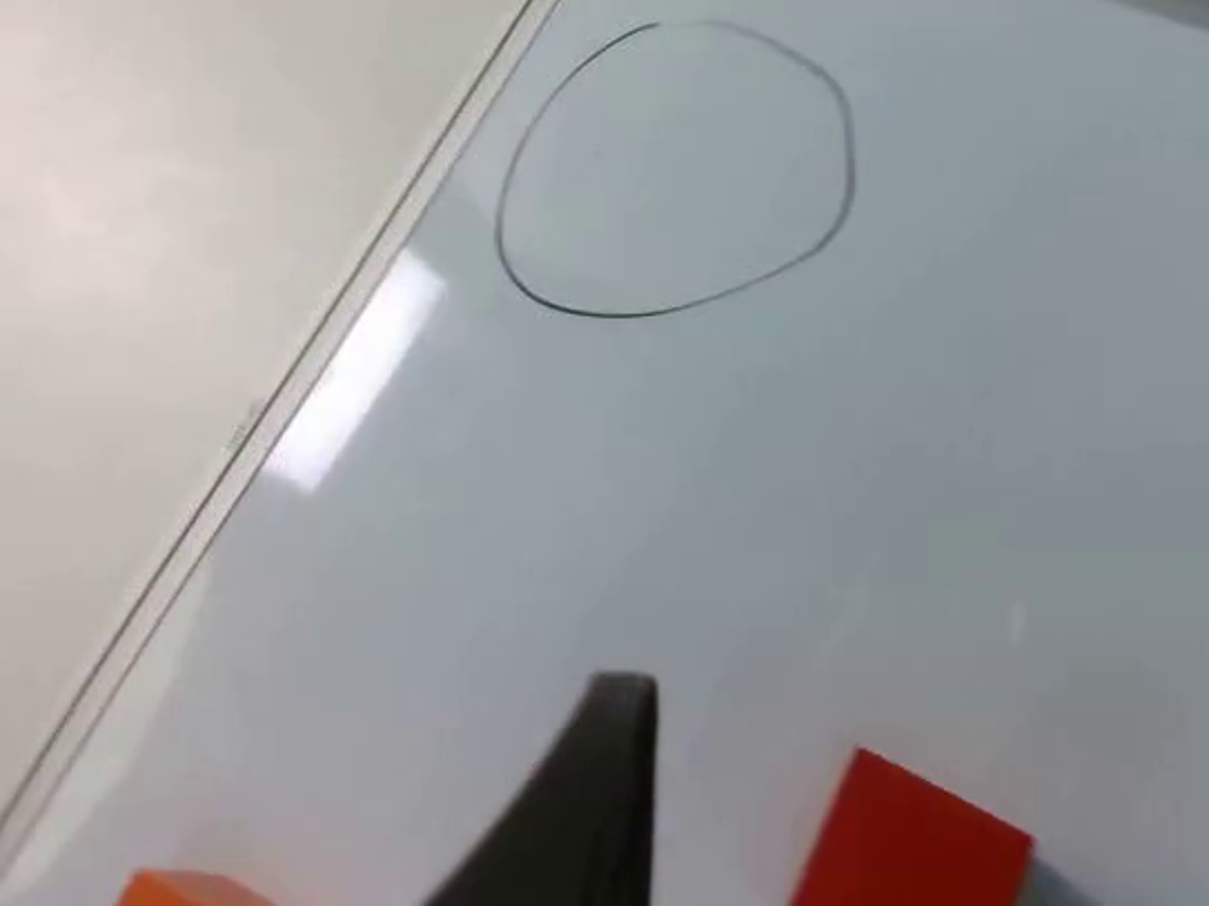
**The circle less wide than 30 centimeters? Yes or no?**
yes

**Give the 3D distance separating the circle at (675, 165) and the red cube at (918, 838). [cm]**
Close to 24.9 centimeters.

**Who's farther from the camera here, the circle or the red cube?**
I'd go with the circle.

